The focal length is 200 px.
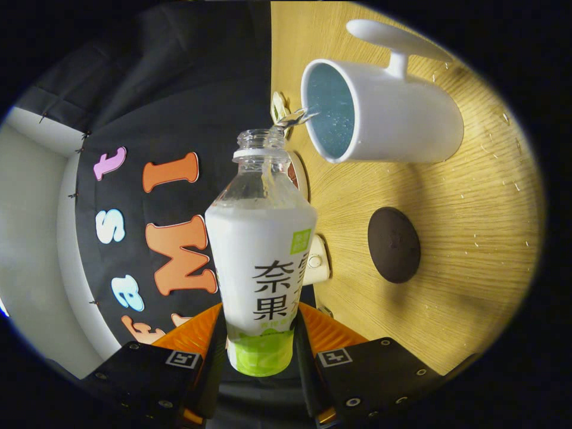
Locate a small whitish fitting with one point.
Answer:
[315,261]

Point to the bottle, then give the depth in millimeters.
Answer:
[261,261], 86 millimeters

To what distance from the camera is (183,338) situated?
3.08 inches

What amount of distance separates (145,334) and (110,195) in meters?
0.868

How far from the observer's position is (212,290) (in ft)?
2.177

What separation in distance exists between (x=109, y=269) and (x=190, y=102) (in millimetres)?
1088

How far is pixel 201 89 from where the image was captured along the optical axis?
78.9 cm

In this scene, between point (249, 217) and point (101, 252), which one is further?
point (101, 252)

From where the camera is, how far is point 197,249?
0.676m

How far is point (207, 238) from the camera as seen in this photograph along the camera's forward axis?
685mm

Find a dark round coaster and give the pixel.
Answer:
[393,243]

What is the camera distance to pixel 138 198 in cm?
69.0

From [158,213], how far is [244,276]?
0.782 m

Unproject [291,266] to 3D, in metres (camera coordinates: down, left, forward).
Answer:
(0.029, -0.003, 0.093)

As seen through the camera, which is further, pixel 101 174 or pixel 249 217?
pixel 101 174

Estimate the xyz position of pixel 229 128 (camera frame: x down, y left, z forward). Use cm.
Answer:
(-44.3, 23.6, 76.5)

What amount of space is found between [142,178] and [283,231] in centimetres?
92.1

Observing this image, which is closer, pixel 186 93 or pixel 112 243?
pixel 112 243

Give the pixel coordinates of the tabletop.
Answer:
(446, 297)

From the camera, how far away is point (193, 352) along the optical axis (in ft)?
0.208

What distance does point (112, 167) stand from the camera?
707 mm

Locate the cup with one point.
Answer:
[386, 113]
